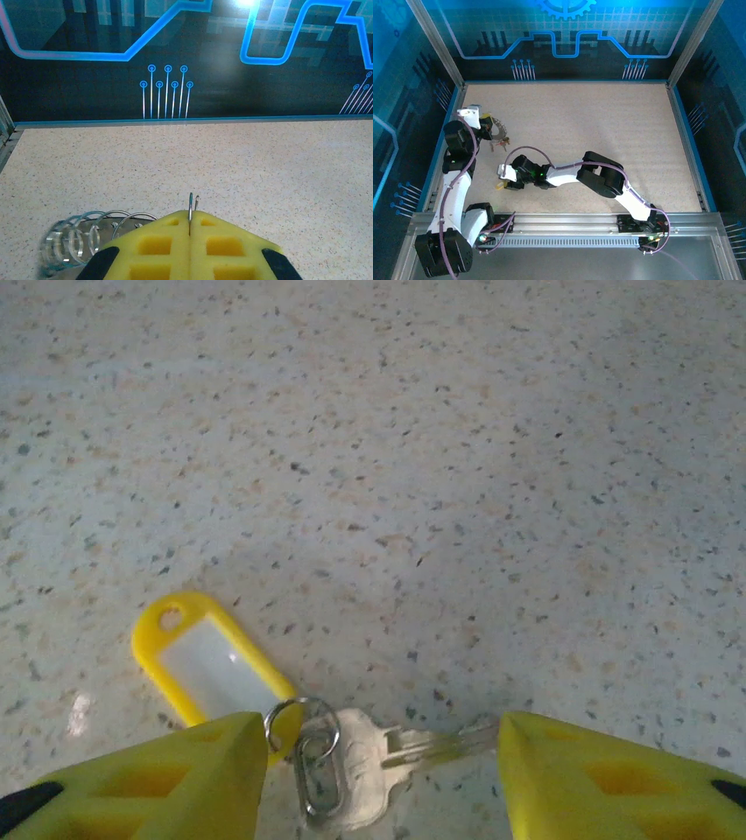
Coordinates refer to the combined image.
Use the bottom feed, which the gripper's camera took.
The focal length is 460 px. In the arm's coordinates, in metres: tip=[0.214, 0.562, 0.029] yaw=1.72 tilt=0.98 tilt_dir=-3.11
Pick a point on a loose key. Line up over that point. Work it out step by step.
Loose key: at (355, 770)
Going straight down, the gripper lands at: (371, 744)
Error right in the picture ≈ -0.003 m
Error up in the picture ≈ -0.006 m
Picture right, in the arm's axes = (cos(yaw), sin(yaw)) = (cos(1.72), sin(1.72)) = (-0.149, 0.989)
Picture up, in the arm's axes = (-sin(yaw), cos(yaw)) = (-0.989, -0.149)
Move = error right × picture right + error up × picture up = -0.003 × (-0.149, 0.989) + (-0.006) × (-0.989, -0.149) = (0.006, -0.002) m
Goal = tip + move = (0.214, 0.562) + (0.006, -0.002) = (0.220, 0.560) m
Distance to move = √(0.006² + (-0.002)²) = 0.006 m
Already lined up (within 0.02 m)? 0.006 < 0.02, so yes
